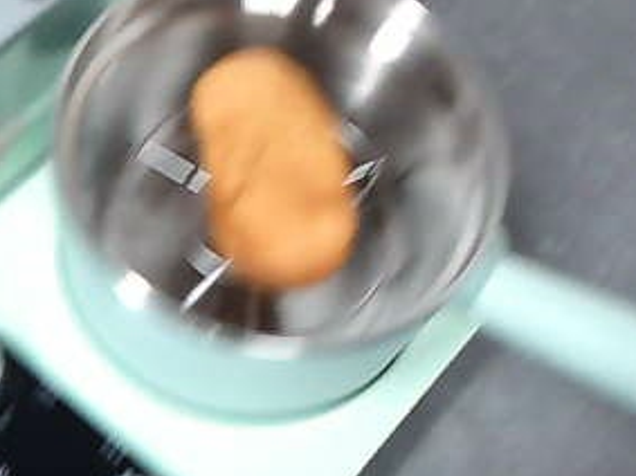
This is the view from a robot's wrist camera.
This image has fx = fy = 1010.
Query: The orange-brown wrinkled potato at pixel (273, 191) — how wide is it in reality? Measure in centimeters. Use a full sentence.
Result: A gripper closing on the orange-brown wrinkled potato at pixel (273, 191) needs an opening of about 5.1 centimeters.
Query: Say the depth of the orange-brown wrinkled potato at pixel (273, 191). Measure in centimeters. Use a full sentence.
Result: From where the picture was taken, the orange-brown wrinkled potato at pixel (273, 191) is about 34.1 centimeters away.
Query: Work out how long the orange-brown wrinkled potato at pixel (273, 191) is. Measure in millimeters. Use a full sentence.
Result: Taking its longest dimension, the orange-brown wrinkled potato at pixel (273, 191) measures about 91 millimeters.
